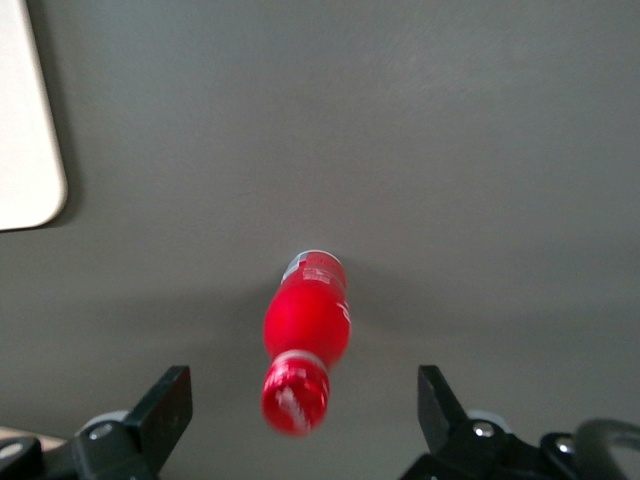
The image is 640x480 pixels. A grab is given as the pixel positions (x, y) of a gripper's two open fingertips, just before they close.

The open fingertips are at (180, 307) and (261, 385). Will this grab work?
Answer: No

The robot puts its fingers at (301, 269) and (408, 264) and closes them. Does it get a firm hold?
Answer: No

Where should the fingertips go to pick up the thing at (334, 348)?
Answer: [[250, 340], [353, 354]]

